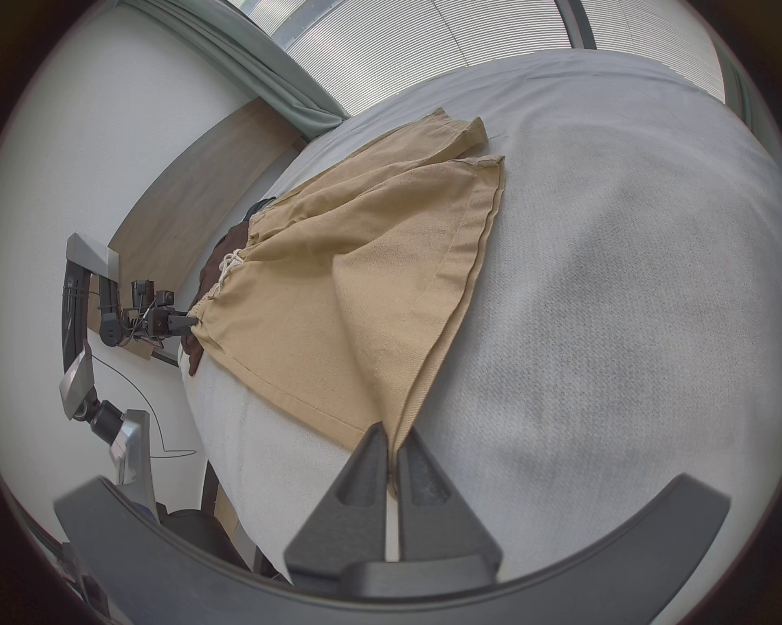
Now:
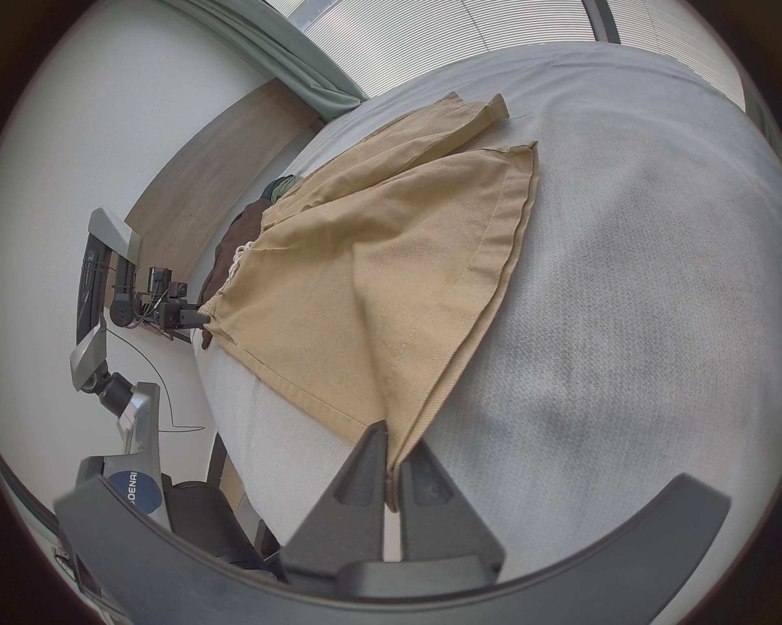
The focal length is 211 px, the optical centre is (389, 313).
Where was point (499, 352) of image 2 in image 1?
[470, 394]
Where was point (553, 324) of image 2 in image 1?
[524, 365]
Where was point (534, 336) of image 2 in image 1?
[504, 378]
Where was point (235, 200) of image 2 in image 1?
[220, 221]
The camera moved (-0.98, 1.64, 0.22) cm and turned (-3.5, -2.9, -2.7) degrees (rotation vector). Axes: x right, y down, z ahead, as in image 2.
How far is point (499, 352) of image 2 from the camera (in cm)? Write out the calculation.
Match in image 1: (470, 394)
Lens distortion: too large to triangulate
Estimated depth ≈ 9.1 cm
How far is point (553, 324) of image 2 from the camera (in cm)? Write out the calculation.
Match in image 1: (524, 365)
Lens distortion: too large to triangulate
Estimated depth ≈ 8.1 cm
